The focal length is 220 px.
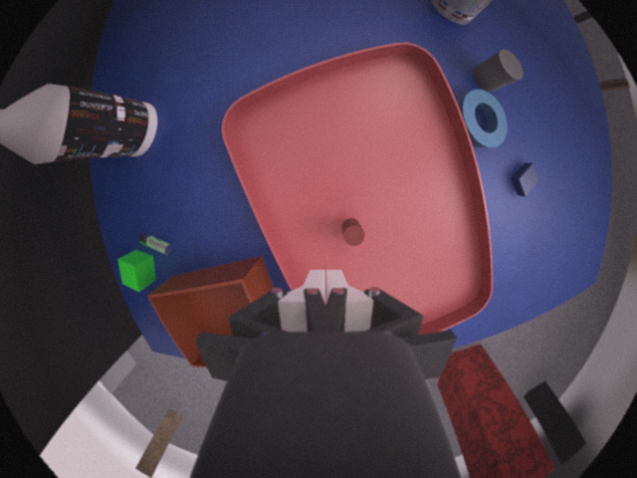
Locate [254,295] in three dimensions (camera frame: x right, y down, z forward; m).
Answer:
(-0.056, 0.049, 0.183)

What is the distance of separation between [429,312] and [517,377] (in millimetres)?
2404

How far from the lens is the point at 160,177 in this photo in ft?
0.67

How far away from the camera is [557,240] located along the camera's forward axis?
7.50 inches

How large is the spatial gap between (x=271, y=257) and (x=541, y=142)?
0.37 meters

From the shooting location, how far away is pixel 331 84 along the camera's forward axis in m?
0.17

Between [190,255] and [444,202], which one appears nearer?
[444,202]

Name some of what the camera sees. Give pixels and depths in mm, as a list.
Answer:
- battery (155, 243): 214 mm
- cylinder (494, 75): 120 mm
- cube (136, 270): 204 mm
- tray (373, 172): 189 mm
- bin (208, 303): 243 mm
- block (525, 179): 162 mm

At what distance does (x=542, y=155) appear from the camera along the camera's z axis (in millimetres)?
162

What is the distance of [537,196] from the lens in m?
0.18

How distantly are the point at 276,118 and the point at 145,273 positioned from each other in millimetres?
247

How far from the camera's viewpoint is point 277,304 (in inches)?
3.38

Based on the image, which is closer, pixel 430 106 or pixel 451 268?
pixel 430 106

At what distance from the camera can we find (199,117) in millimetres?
183

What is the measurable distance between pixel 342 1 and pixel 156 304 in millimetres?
397

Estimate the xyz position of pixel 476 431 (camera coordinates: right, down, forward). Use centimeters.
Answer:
(77.4, 94.4, 57.0)

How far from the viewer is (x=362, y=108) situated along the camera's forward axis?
0.564 ft
